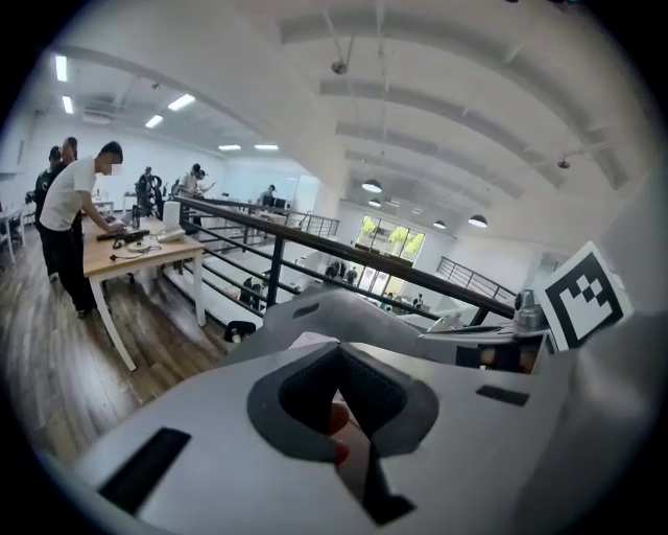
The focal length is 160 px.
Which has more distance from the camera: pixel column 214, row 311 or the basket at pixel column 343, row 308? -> pixel column 214, row 311
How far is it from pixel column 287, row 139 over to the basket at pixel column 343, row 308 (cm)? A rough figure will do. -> 324 cm
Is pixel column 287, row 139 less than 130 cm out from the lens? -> no
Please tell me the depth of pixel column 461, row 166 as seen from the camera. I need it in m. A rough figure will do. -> 3.12 m
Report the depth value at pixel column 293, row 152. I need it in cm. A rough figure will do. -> 270 cm
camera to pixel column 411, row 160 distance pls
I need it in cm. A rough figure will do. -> 394 cm
